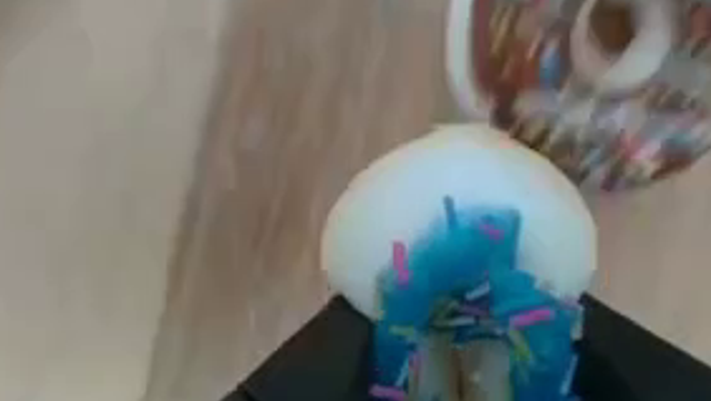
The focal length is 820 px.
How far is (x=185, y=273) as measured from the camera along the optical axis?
0.128 metres

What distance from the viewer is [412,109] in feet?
0.419

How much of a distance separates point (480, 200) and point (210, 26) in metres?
0.053

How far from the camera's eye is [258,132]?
0.125 meters

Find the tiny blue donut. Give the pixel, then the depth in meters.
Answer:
(460, 374), 0.089 meters

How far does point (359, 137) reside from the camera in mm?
127

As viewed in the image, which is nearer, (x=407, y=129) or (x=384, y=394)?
(x=384, y=394)

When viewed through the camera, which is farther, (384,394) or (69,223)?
(69,223)

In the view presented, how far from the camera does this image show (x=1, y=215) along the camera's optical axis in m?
0.122

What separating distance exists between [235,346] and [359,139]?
38 millimetres

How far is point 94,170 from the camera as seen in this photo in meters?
0.123

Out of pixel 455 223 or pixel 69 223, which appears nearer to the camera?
pixel 455 223

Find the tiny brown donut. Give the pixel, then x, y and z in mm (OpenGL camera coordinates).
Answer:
(616, 23), at (37, 25, -115)

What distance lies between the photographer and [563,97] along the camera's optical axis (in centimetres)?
11.0

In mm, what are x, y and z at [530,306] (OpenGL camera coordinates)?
(19, -11, -88)

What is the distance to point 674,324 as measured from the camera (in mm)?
142

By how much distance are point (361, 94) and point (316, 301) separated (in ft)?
0.111

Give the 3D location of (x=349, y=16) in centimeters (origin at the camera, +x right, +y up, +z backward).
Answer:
(-0.1, 2.8, -12.4)
